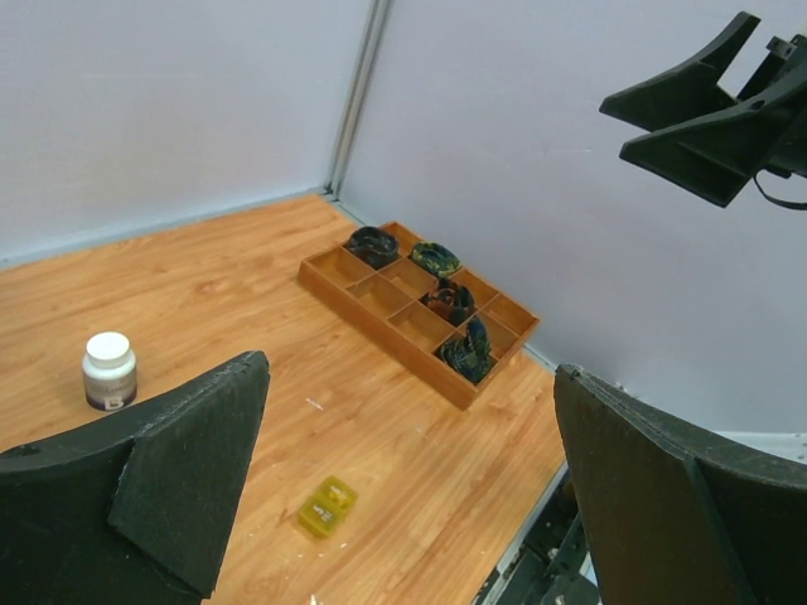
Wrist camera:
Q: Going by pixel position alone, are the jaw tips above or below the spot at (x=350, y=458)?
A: above
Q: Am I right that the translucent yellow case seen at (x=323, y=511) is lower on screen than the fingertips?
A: yes
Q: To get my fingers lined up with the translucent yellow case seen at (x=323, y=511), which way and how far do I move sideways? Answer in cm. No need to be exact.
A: left: 9 cm
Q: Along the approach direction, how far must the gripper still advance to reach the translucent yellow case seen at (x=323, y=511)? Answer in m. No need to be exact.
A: 0.08 m
